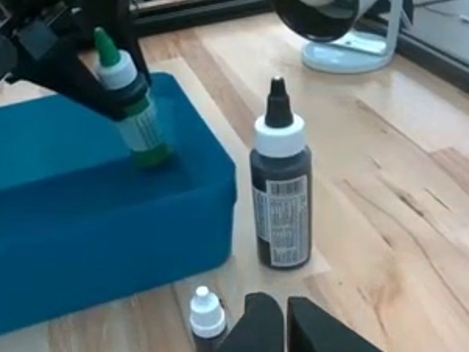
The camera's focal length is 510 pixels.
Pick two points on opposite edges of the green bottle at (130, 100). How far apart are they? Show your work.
True size ~ 11.6 cm
Edge pixels: (101, 28), (157, 165)
Size in pixels = sqrt((157 - 101)**2 + (165 - 28)**2) = 148 px
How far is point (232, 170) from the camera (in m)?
0.291
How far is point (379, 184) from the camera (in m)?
0.384
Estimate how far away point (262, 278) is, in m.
0.318
